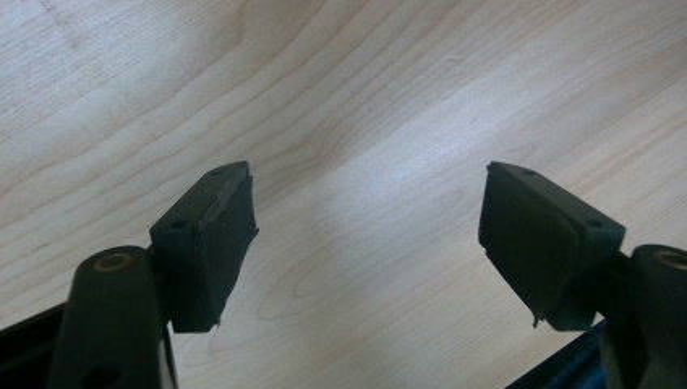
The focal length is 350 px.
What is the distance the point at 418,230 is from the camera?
189mm

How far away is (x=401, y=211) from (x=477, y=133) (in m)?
0.06

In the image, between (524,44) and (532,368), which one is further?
(532,368)

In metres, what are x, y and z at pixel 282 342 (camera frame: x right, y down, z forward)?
(-0.032, 0.079, 0.186)

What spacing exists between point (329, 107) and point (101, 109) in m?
0.10

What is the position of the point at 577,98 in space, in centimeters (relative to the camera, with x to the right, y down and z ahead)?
(12.9, -5.3, 19.2)

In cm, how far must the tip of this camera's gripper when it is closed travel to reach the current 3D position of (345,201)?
7.2

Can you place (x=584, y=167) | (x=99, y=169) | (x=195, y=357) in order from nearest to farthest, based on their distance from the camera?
(x=99, y=169), (x=195, y=357), (x=584, y=167)

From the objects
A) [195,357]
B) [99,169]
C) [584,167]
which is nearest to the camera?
[99,169]

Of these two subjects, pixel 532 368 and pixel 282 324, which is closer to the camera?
pixel 282 324

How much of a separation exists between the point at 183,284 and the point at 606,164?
0.23m

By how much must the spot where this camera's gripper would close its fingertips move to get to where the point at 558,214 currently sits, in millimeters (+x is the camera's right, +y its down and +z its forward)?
(44, 9, -29)

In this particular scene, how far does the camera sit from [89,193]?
0.518 ft

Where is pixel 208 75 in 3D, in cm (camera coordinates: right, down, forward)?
(-6.1, -5.4, 15.8)

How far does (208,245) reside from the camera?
78 mm

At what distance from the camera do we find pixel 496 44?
0.588ft

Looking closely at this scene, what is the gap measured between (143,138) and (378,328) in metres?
0.15

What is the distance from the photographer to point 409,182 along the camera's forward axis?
0.18 meters

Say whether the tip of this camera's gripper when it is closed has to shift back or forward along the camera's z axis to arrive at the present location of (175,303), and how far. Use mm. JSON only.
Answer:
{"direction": "back", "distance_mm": 31}

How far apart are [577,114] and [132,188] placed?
0.766 ft

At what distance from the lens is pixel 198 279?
0.08m

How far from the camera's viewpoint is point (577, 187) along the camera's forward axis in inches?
7.94

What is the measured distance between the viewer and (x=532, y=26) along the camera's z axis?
0.593 ft

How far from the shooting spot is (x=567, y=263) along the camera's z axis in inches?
2.97

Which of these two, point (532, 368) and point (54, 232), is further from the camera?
point (532, 368)

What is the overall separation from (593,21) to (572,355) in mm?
199

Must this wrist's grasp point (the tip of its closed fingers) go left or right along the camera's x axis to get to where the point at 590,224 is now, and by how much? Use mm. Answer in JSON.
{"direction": "right", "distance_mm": 47}
